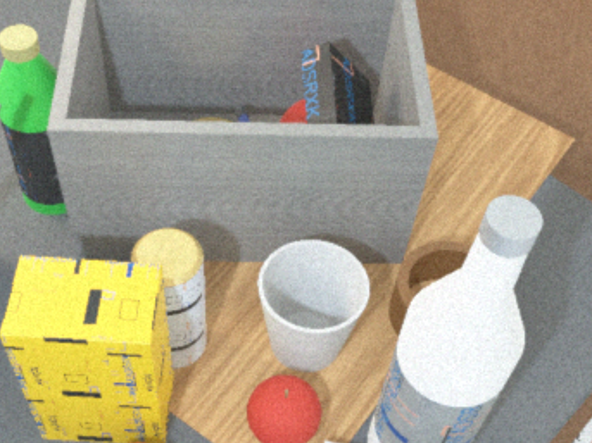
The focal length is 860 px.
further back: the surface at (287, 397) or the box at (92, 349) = surface at (287, 397)
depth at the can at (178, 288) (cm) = 62.9
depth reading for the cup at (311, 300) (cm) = 75.6
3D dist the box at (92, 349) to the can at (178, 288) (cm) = 9.0
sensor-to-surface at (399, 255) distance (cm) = 80.0
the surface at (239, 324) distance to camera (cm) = 75.8
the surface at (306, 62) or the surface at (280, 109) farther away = surface at (280, 109)
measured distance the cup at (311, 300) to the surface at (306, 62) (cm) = 20.6
